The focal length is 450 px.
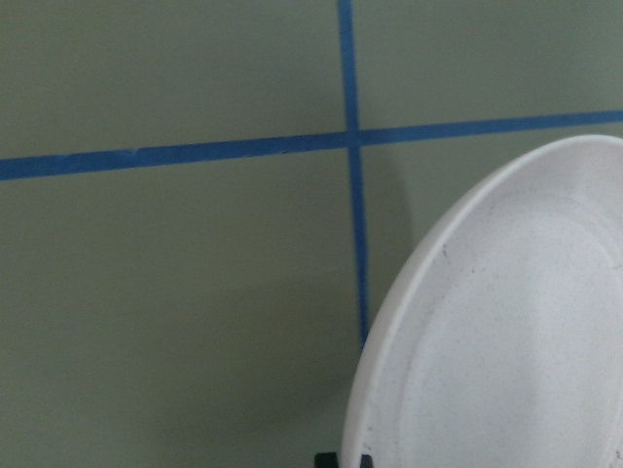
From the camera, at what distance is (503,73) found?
32.5cm

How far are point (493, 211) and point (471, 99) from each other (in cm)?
16.7

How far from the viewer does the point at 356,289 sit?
29.5 centimetres

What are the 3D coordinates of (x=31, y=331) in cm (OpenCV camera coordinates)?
(-14.0, 4.7, 22.5)

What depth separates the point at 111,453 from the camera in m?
0.243

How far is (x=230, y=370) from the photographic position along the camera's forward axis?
26.5cm

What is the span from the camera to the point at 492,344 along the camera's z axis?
0.630 feet

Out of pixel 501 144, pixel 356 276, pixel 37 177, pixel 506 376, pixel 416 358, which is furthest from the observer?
pixel 501 144

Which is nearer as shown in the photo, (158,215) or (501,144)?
(158,215)

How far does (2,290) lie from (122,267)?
0.055m

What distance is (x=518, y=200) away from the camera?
0.604 feet

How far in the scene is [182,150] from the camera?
0.246 m

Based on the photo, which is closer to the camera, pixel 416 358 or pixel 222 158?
pixel 416 358

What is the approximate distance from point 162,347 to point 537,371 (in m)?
0.191

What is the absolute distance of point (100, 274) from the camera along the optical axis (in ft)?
0.772

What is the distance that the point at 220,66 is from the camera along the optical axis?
24.9cm

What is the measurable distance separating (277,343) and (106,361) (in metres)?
0.095

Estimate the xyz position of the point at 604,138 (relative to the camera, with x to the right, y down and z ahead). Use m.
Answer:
(0.121, -0.040, 0.186)

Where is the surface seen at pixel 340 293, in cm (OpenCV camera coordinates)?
(1.8, 3.7, 29.1)

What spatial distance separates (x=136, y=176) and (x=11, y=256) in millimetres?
70

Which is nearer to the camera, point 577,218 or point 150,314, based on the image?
point 577,218

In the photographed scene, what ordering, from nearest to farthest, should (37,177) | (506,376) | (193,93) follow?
1. (506,376)
2. (37,177)
3. (193,93)

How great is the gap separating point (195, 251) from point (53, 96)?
0.103 meters
